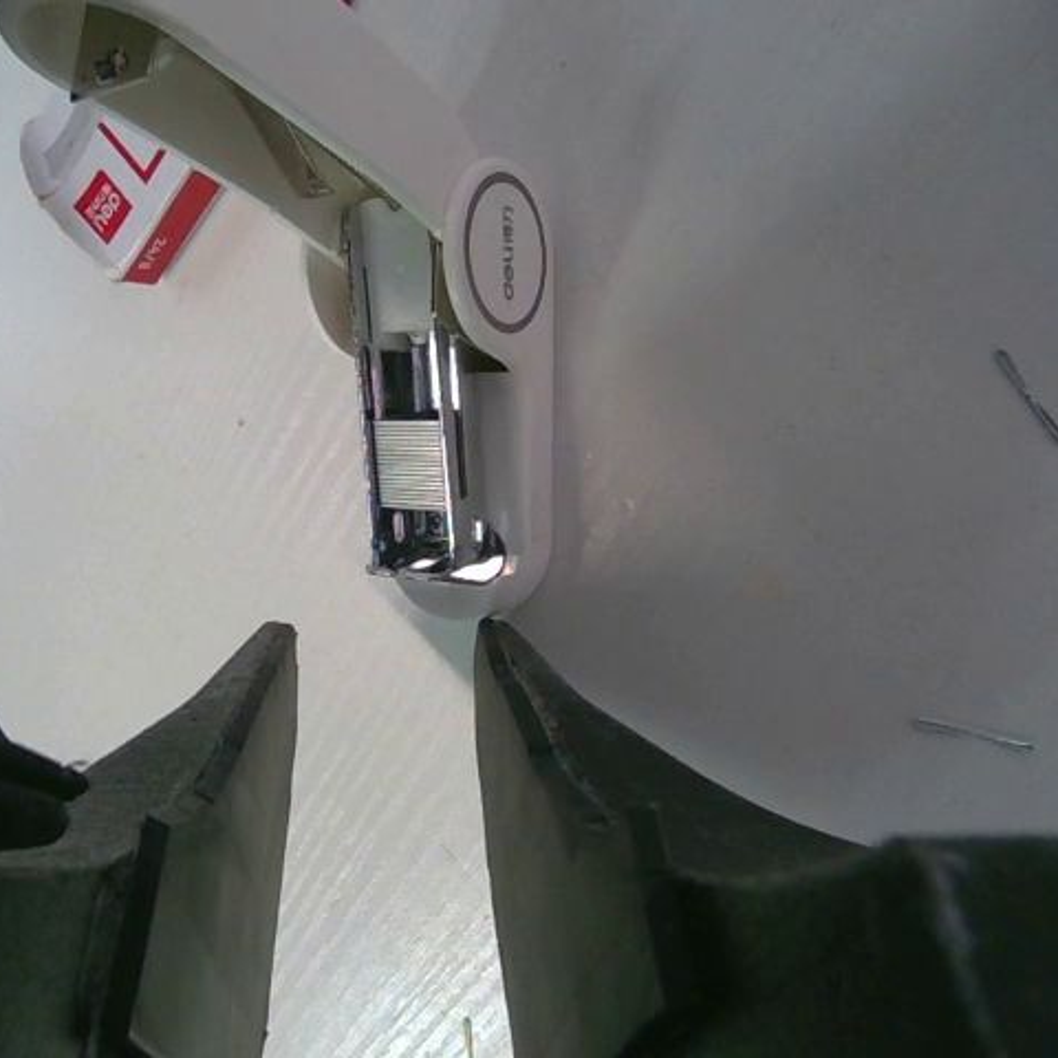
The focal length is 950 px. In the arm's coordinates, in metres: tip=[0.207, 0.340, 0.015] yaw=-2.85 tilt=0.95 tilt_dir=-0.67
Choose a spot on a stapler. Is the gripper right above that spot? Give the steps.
Stapler: pixel (256, 82)
Going straight down, the gripper lands at: (431, 623)
Error right in the picture ≈ 0.018 m (as if seen from straight overhead; perspective puts the point's pixel left of the landing spot)
Error up in the picture ≈ 0.070 m
Picture right, in the arm's axes = (cos(yaw), sin(yaw)) = (cos(-2.85), sin(-2.85)) = (-0.958, -0.287)
Picture up, in the arm's axes = (-sin(yaw), cos(yaw)) = (0.287, -0.958)
Move = error right × picture right + error up × picture up = 0.018 × (-0.958, -0.287) + 0.070 × (0.287, -0.958) = (0.003, -0.072) m
Target = tip + move = (0.207, 0.340) + (0.003, -0.072) = (0.210, 0.268) m
Distance to move = √(0.003² + (-0.072)²) = 0.072 m
Lined up (within 0.02 m)? 0.072 ≥ 0.02, so no
